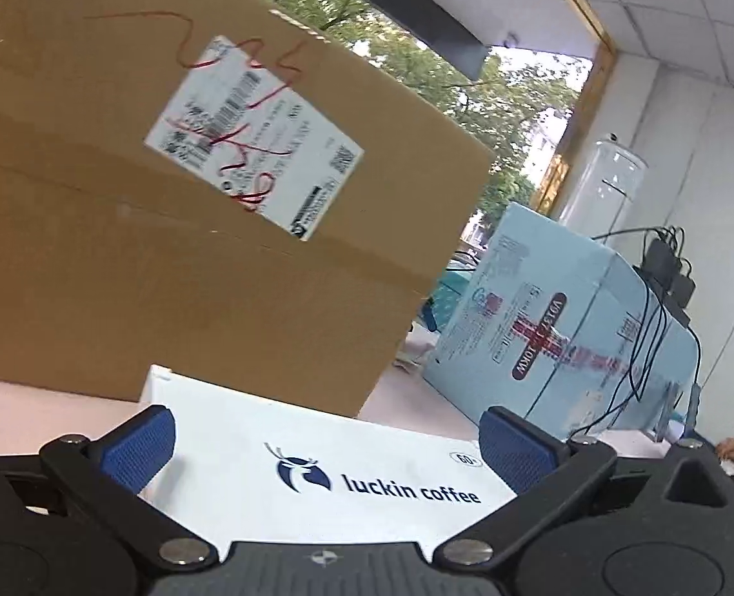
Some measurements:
less depth (the table at x=0, y=398 vs the point at x=522, y=241)	The table at x=0, y=398.
the point at x=482, y=67 depth from viewpoint	4118 millimetres.
Distance (the point at x=327, y=357, the table at x=0, y=398)	250 millimetres.
the point at x=723, y=297 distance from lens	2166 millimetres.
